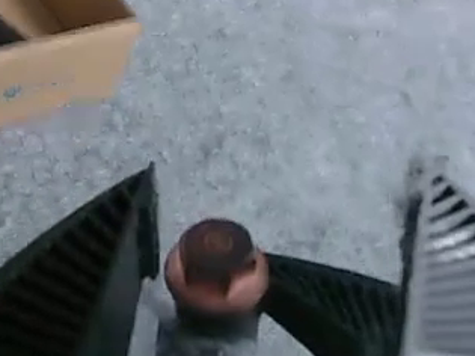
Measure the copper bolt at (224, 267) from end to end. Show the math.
Real span ≈ 1.9 cm
Edge pixels: (165, 267), (267, 267)
Apparent span = 267 - 165 = 102 px
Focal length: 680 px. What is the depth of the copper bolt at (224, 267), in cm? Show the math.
Distance = focal length * real span / apparent span = 680 * 1.9 / 102 = 12.7 cm
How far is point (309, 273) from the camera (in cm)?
14.4
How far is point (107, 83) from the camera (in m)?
0.328
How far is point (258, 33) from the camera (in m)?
0.426
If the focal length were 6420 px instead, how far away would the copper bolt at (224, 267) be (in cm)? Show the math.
Distance = focal length * real span / apparent span = 6420 * 1.9 / 102 = 119.6 cm
